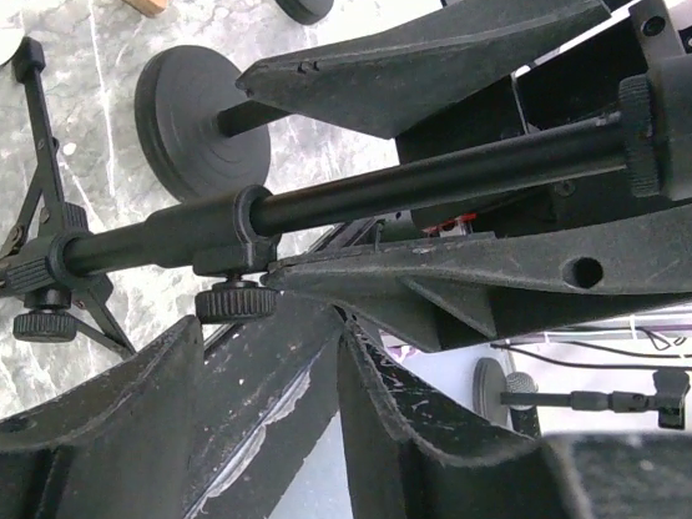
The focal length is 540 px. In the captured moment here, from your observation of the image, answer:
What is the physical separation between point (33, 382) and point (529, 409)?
72.2cm

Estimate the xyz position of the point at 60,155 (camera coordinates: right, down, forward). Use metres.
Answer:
(-0.144, -0.053, 0.258)

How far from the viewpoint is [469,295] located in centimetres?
17.3

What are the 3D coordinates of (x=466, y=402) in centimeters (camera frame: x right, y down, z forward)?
(15.1, 18.0, 69.5)

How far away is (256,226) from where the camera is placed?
5.62 inches

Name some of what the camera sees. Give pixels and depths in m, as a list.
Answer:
- stand (153, 237): 0.155 m

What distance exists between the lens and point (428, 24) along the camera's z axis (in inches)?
6.28

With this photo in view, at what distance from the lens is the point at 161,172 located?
308mm

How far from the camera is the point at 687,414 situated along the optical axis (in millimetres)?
653

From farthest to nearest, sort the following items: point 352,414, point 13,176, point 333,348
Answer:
point 333,348, point 13,176, point 352,414

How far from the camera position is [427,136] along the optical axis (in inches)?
8.00

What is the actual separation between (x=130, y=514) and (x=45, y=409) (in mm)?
22

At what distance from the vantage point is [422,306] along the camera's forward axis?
183mm

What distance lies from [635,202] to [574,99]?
46mm

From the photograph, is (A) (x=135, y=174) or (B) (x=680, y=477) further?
(A) (x=135, y=174)

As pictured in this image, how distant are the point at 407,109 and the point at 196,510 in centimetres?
24.8

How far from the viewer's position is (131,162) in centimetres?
29.6

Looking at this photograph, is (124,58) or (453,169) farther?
(124,58)
